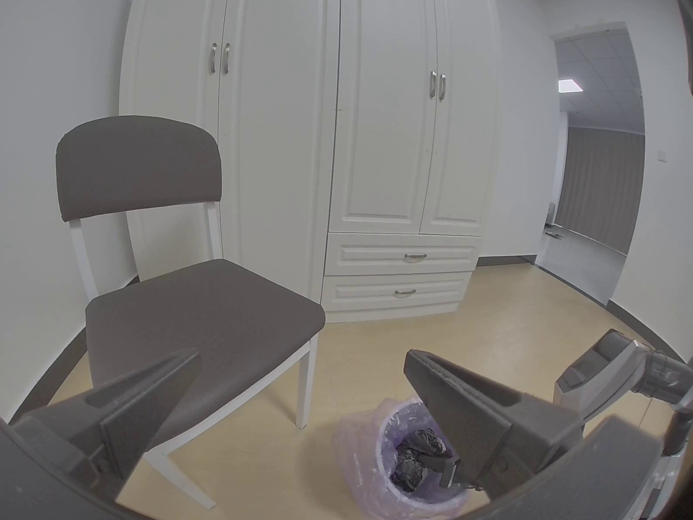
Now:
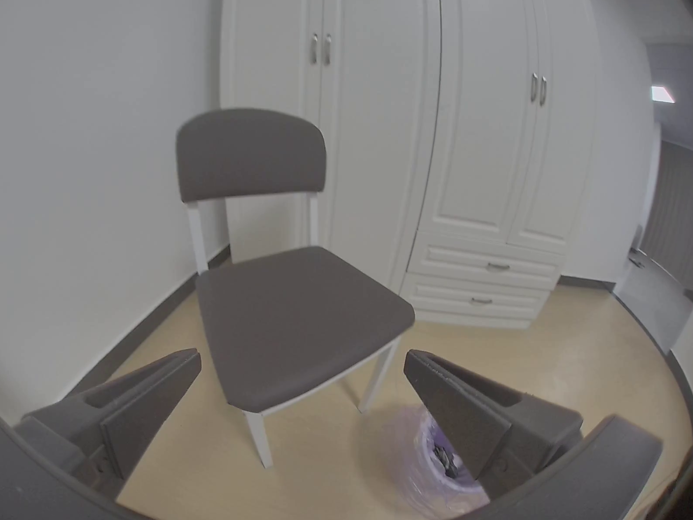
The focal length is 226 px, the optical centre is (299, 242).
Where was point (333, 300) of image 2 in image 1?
[232, 311]
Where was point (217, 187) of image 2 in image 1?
[100, 201]
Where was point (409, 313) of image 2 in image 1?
[320, 315]
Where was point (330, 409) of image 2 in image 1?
[268, 432]
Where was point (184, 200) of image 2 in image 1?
[65, 218]
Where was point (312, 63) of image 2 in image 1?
[211, 73]
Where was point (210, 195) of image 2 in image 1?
[94, 211]
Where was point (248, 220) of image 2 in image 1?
[152, 241]
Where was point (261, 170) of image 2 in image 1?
[148, 180]
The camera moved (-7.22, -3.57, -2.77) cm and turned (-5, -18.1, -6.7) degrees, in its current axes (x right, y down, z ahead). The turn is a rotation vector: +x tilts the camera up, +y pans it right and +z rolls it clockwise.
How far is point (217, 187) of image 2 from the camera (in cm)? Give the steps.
Same point in image 1: (100, 201)
Lens distortion: too large to triangulate
Depth by eye ≈ 47.9 cm
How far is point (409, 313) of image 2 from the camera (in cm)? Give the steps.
Same point in image 1: (320, 315)
Lens distortion: too large to triangulate
Depth by eye ≈ 41.3 cm
